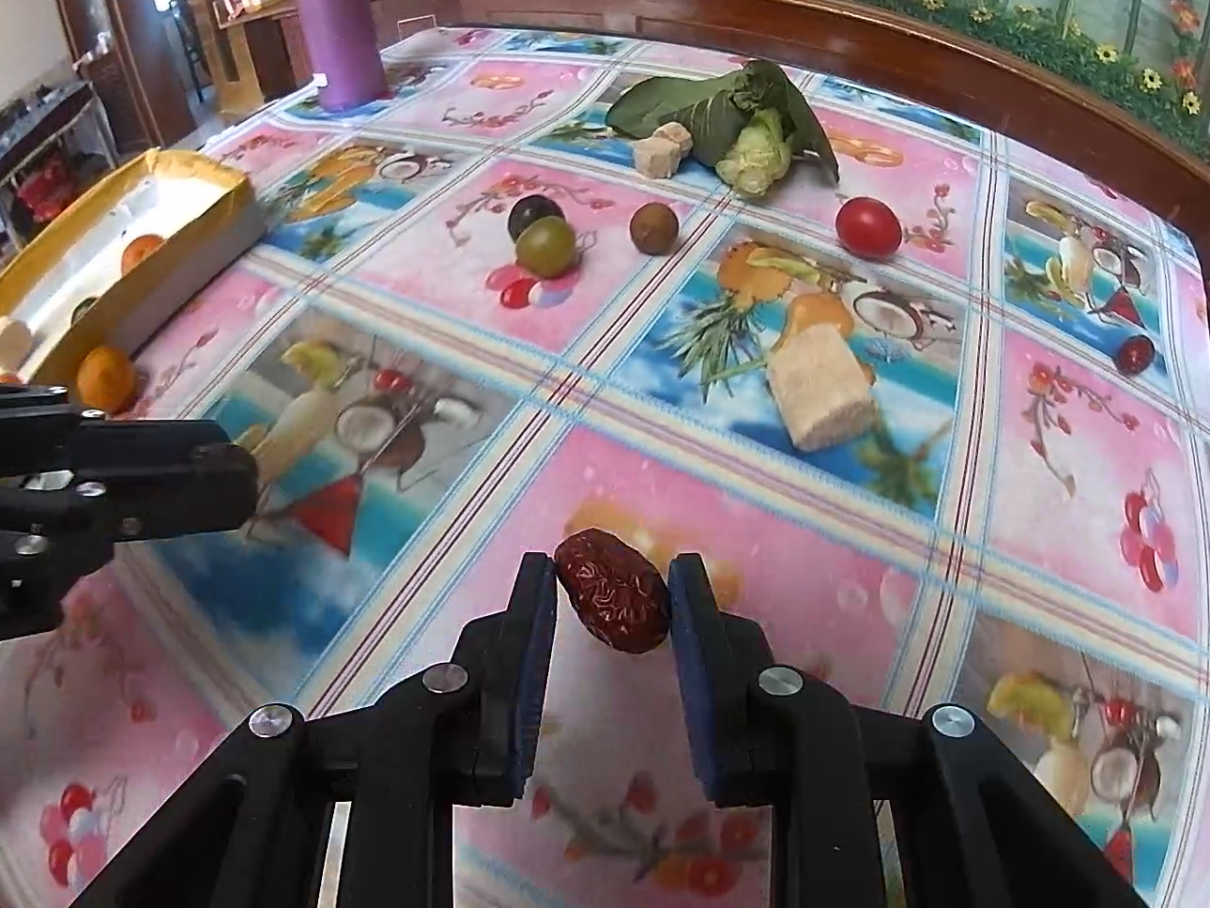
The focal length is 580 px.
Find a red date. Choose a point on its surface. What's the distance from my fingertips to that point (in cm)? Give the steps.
Where the fingertips would meet: at (609, 579), depth ≈ 12.9 cm
Red date: at (614, 591), depth ≈ 11.5 cm
Ahead = object depth - fingertip depth = 11.5 - 12.9 = -1.4 cm
Right of the fingertips ≈ 0.1 cm
Down from the fingertips ≈ -0.1 cm
Total distance = √(ahead² + right² + down²) = √((-1.4)² + 0.1² + (-0.1)²) = 1.4 cm
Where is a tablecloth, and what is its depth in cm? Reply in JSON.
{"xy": [797, 508], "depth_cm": 17.2}
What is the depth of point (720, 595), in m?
0.156
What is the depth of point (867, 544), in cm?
16.3
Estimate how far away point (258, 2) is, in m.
1.256
